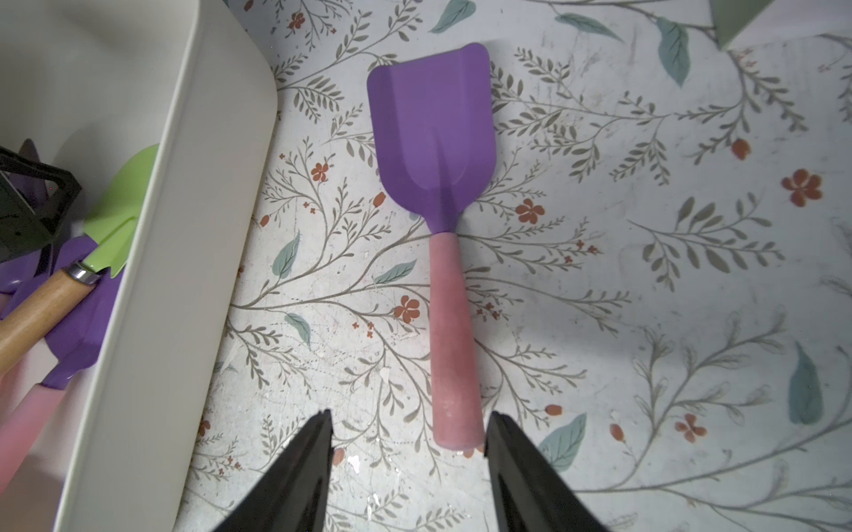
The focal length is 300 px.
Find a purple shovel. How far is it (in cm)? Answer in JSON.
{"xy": [430, 95], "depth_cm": 17.7}
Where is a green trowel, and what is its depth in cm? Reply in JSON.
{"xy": [113, 217], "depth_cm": 22.0}
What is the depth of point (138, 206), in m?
0.218
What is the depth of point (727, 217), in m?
0.154
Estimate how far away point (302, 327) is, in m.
0.196
